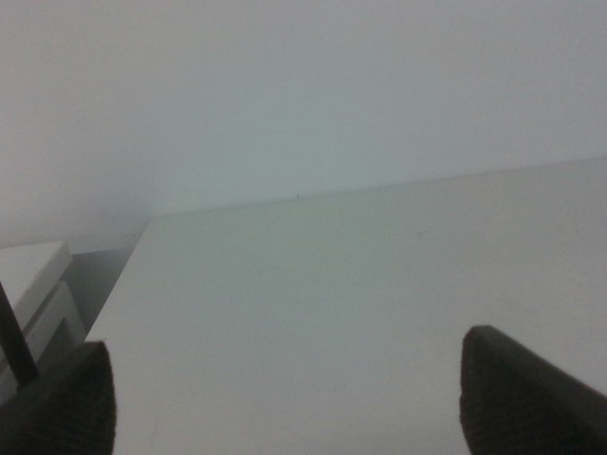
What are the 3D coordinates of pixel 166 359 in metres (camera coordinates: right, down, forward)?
(-0.099, 0.096, 0.411)

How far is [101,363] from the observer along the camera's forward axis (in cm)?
10.9

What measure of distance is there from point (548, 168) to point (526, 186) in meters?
0.052

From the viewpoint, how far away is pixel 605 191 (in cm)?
56.0

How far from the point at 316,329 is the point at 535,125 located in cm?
35.4

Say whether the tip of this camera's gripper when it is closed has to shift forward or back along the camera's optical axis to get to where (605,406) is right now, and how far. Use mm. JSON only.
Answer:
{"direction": "back", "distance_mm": 32}

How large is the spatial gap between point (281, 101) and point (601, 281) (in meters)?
0.341

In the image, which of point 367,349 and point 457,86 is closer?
point 367,349

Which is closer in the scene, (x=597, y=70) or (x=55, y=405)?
(x=55, y=405)

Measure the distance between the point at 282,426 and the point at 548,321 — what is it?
0.628ft

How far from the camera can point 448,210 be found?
572 mm

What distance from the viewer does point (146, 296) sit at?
1.644 feet

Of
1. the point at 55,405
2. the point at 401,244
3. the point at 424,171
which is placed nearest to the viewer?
the point at 55,405

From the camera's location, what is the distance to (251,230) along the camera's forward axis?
0.597 m

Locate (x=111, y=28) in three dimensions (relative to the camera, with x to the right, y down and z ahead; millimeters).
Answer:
(-191, -199, 566)

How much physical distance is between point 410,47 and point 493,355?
518mm

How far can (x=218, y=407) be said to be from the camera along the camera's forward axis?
0.358 m

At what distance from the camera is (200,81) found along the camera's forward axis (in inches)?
23.25

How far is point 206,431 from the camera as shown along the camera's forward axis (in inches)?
13.37

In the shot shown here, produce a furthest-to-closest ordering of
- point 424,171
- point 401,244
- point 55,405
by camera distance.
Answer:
1. point 424,171
2. point 401,244
3. point 55,405

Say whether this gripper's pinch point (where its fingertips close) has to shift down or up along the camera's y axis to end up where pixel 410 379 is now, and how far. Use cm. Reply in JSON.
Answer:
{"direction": "down", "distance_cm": 6.3}

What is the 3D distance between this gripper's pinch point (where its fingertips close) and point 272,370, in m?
0.271

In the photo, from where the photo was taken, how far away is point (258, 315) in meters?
0.447

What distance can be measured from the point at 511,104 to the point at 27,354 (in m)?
0.517

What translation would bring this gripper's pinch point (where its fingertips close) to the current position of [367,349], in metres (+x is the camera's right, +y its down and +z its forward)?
(0.045, 0.051, 0.270)

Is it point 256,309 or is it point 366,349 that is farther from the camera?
point 256,309

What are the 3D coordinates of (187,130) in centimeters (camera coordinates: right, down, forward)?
(-12.5, -10.5, 61.5)
